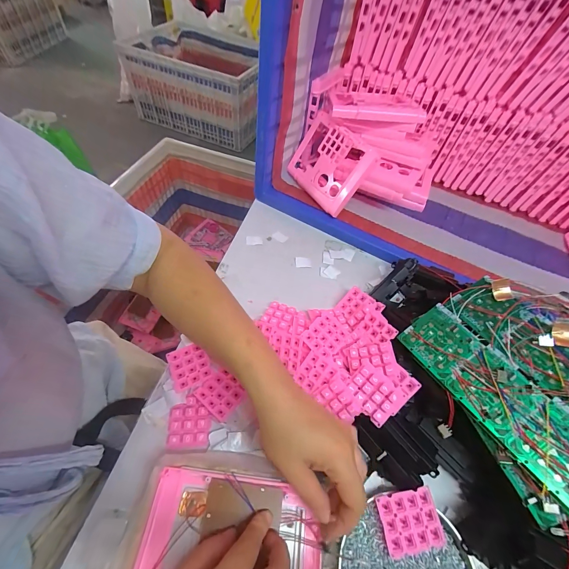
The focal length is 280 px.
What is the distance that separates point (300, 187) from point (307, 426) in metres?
0.474

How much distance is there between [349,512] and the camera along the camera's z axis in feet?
0.780

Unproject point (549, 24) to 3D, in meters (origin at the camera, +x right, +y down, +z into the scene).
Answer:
(0.416, -0.409, 0.446)

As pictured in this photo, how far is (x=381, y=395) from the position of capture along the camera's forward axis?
13.25 inches

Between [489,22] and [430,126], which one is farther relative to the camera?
[430,126]

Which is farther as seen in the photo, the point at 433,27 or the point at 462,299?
the point at 433,27

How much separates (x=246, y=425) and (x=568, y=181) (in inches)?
28.49

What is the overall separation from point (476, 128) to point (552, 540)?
25.15 inches

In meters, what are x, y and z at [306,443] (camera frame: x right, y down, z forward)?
(0.019, 0.137, 0.245)

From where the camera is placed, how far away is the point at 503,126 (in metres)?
0.540

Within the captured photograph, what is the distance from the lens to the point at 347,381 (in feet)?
1.155

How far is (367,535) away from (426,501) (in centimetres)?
7.1

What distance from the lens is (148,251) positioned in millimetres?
306

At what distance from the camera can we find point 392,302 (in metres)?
0.442

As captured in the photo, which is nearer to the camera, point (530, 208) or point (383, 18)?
point (383, 18)

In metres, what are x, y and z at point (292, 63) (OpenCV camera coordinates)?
(0.013, -0.345, 0.443)

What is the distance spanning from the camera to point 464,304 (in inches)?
14.65

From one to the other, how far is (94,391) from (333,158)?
21.36 inches

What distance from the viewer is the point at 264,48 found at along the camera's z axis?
1.274 ft

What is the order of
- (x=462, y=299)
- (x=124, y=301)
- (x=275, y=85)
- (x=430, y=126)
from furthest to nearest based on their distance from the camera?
(x=124, y=301)
(x=430, y=126)
(x=275, y=85)
(x=462, y=299)

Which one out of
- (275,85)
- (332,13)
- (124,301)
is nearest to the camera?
(275,85)

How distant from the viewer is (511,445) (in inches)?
11.42

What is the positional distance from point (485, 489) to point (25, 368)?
467 millimetres
